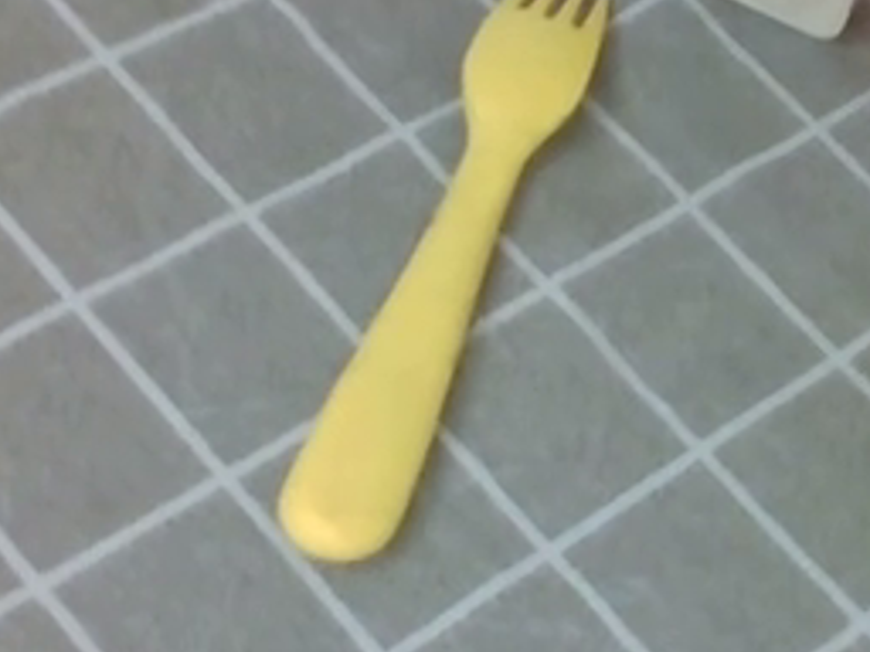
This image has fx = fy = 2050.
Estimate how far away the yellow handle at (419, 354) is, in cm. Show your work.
Actual size ≈ 1.9 cm
Endpoints: (370, 330), (455, 372)
Size in pixels = sqrt((455 - 370)^2 + (372 - 330)^2) = 95 px
Depth = focal length * actual size / size in pixels = 2050 * 1.9 / 95 = 41.0 cm
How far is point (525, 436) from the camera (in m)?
0.41
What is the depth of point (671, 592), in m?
0.40
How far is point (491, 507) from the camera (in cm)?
39.9
